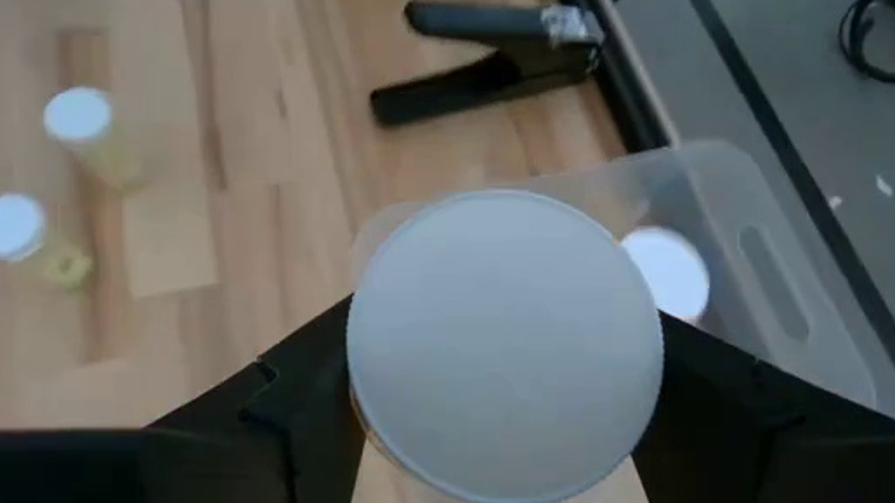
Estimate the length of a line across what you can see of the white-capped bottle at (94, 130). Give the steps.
Physical size ≈ 5.6 cm
Edge pixels: (58, 94), (140, 176)
Apparent size = √((140 - 58)² + (176 - 94)²) = 116 px
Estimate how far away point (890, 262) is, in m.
1.367
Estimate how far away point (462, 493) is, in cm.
8.4
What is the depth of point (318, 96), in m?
0.339
